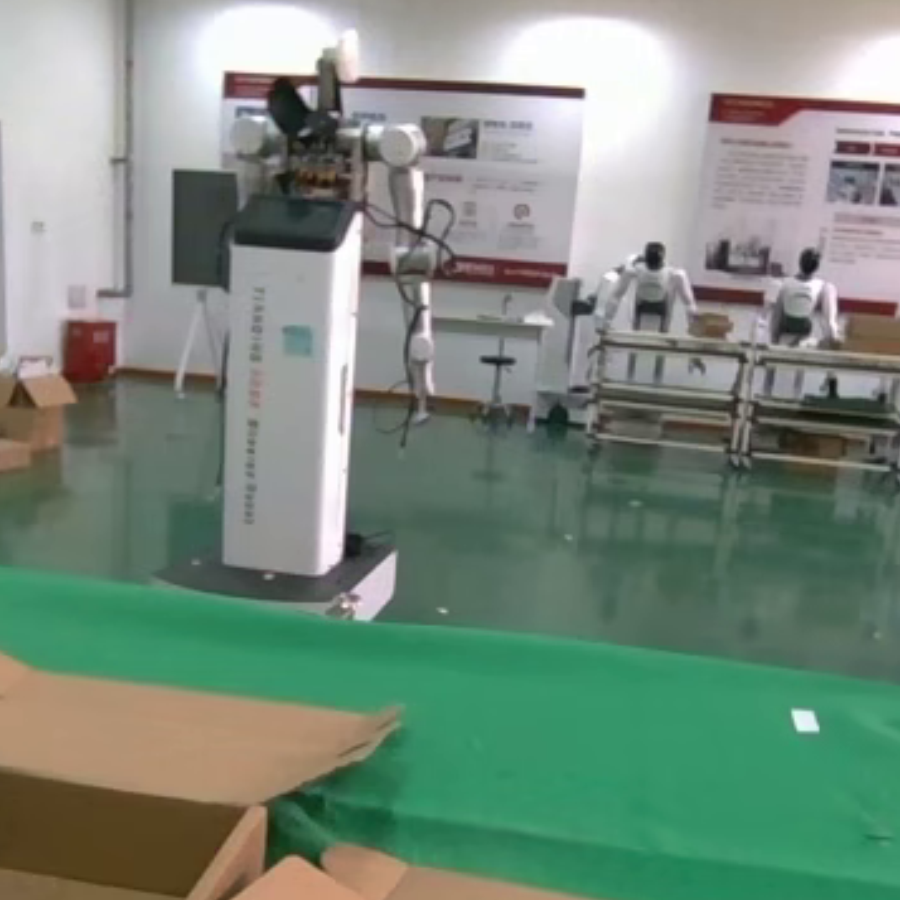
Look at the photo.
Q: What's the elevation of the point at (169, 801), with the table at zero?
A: 4.5 cm
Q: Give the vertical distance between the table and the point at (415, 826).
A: 0.0 cm
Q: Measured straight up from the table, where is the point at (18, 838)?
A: 1.5 cm
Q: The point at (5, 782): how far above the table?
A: 4.2 cm
